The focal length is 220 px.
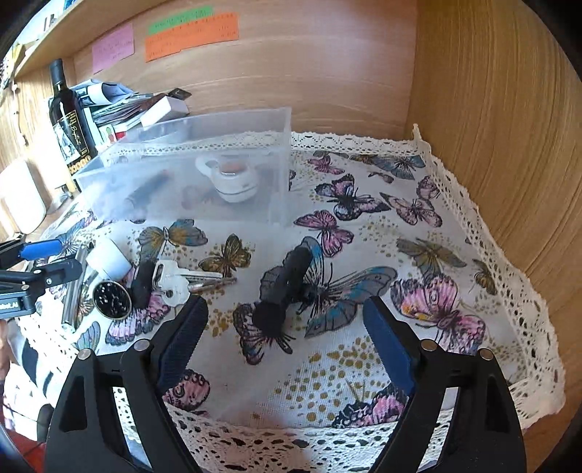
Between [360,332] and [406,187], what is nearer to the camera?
[360,332]

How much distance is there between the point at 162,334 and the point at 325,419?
8.8cm

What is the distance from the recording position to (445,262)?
0.491ft

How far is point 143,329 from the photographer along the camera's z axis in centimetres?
12.7

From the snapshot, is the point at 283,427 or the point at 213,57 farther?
the point at 213,57

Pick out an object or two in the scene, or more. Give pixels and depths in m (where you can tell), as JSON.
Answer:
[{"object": "black cylindrical flashlight", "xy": [287, 284], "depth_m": 0.142}, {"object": "clear plastic box", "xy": [189, 178]}]

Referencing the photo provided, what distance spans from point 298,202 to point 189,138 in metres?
0.239

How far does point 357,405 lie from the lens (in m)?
0.088

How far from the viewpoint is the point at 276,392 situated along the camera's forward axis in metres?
0.098

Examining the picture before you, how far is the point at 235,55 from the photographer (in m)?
0.292

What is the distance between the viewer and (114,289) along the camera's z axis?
0.418 ft

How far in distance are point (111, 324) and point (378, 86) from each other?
1.613 ft

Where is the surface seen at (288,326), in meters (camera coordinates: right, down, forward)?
(0.002, 0.054, 0.133)

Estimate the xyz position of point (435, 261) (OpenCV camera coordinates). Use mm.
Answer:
(118, 16, 148)

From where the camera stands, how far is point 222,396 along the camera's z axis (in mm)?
99

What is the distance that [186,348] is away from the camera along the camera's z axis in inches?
3.02

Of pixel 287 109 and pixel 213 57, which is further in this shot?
pixel 213 57

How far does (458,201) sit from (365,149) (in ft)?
0.548
